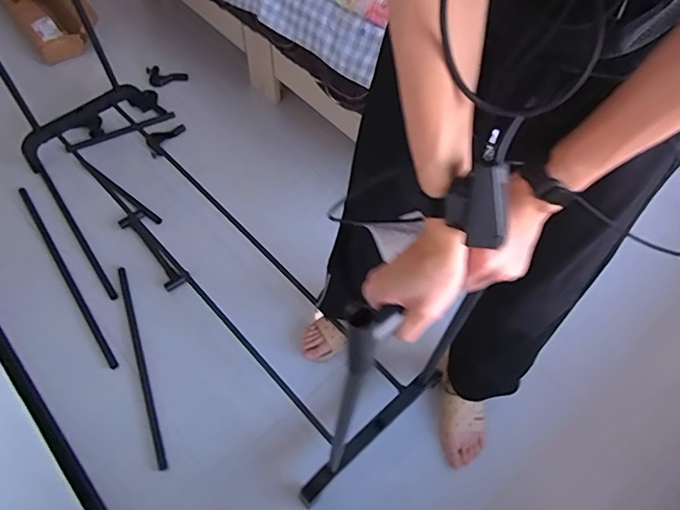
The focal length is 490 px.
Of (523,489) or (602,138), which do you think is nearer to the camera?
(602,138)

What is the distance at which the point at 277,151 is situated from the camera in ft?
5.955

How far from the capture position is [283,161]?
5.999 feet

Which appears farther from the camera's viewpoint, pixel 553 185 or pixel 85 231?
pixel 85 231

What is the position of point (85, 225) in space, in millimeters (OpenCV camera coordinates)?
(-764, -88, 1469)

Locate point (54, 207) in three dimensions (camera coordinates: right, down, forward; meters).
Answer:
(-0.887, -0.148, 1.523)

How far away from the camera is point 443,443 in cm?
116.5

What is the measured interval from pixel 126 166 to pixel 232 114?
41.8 cm

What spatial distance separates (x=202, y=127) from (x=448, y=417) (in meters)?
1.264

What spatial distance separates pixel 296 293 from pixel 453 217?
107.4 centimetres

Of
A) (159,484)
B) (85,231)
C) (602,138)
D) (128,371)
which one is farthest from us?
(85,231)

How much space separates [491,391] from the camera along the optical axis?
1.147 m

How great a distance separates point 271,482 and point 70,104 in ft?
5.540

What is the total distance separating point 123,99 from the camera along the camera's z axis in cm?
166.4

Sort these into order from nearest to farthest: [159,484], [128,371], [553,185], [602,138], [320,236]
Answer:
[602,138], [553,185], [159,484], [128,371], [320,236]

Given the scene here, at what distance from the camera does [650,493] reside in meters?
1.533

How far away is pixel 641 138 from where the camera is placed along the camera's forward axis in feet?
1.314

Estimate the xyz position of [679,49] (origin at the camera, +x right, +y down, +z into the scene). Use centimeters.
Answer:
(24.2, -14.6, 35.5)

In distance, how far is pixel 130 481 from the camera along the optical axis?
112.8 centimetres

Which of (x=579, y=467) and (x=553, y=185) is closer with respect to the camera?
(x=553, y=185)

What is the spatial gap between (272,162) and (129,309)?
2.455 feet

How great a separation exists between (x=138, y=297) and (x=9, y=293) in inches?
14.34

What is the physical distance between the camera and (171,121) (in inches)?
67.22
